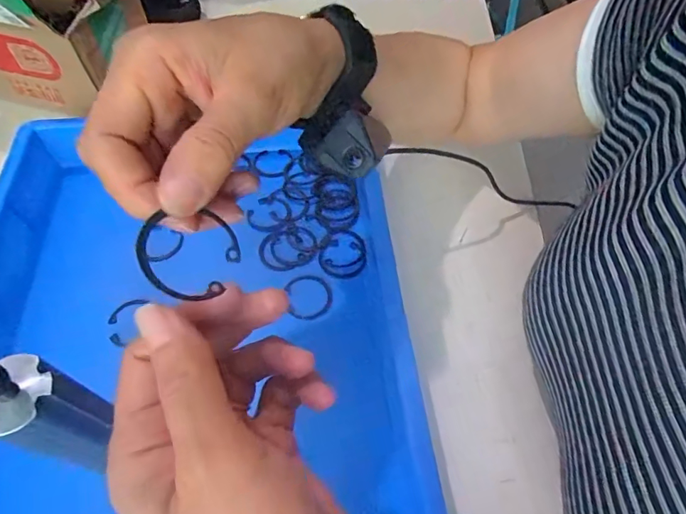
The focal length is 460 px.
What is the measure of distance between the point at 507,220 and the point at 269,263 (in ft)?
0.660

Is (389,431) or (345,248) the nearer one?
(389,431)

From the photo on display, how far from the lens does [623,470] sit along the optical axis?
196 mm

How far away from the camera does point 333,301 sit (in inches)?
13.35

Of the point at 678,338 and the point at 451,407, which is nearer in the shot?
the point at 678,338

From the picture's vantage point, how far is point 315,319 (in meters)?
0.331

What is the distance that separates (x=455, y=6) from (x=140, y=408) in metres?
0.635

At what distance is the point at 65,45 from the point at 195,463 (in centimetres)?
39.7

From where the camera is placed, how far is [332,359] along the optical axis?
0.317 meters

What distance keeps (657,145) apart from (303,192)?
0.250 m

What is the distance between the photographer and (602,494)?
205 mm

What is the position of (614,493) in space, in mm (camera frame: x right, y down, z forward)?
(117, 102, 198)

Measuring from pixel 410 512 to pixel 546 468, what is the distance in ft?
0.294

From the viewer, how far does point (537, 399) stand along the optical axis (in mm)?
302

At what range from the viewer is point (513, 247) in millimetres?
375

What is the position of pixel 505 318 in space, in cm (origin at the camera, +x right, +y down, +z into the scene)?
(11.8, 4.5, 33.4)

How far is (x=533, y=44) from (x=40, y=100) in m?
0.459

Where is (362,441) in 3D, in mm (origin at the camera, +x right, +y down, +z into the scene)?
(12, 115, 286)

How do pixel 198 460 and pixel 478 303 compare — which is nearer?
pixel 198 460

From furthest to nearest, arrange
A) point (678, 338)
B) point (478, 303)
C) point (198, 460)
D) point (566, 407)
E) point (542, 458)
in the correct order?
point (478, 303) > point (542, 458) > point (566, 407) > point (678, 338) > point (198, 460)

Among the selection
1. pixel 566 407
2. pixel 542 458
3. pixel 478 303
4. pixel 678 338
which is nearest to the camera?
pixel 678 338

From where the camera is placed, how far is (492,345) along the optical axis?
32.0cm

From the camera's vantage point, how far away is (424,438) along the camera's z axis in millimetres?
288
